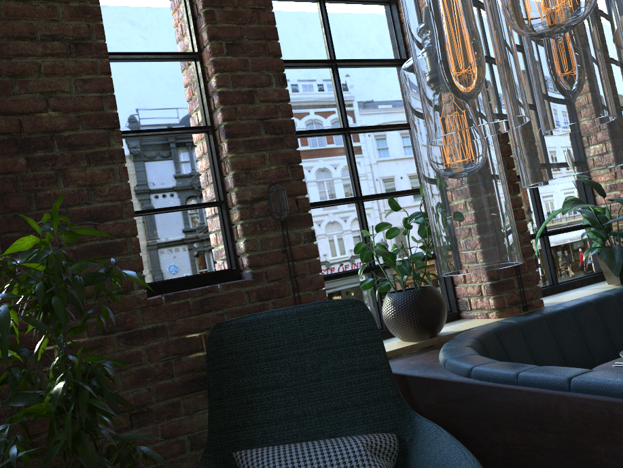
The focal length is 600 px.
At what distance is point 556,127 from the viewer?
1.20 ft

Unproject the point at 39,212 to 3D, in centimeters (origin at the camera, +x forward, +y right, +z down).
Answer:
(193, -91, -7)

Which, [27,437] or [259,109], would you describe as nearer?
[27,437]

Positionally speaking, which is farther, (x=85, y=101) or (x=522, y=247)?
(x=522, y=247)

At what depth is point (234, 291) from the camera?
2.25 metres

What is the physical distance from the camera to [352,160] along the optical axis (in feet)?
9.61

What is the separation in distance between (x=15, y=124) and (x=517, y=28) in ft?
6.30

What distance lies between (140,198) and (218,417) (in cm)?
86

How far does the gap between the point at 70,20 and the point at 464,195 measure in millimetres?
1936

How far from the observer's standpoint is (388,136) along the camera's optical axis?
3083mm

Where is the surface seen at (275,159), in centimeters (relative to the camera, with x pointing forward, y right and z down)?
(240, -15, -30)

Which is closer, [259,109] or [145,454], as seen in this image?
[145,454]

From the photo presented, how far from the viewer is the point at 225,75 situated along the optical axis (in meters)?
2.34

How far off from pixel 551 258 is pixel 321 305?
6.32 ft

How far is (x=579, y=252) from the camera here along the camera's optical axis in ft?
12.1

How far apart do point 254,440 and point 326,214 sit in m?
1.19

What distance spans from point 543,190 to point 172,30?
233 cm

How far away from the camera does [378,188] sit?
301 centimetres

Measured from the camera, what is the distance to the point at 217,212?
7.89 feet

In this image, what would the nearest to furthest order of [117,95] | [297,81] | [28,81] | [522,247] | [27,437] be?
[27,437] → [28,81] → [117,95] → [297,81] → [522,247]

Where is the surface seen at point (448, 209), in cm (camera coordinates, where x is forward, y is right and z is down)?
(58, 13, -2)

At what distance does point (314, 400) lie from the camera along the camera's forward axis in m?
2.00

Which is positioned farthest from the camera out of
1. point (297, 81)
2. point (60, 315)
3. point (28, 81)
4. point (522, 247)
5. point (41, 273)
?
point (522, 247)
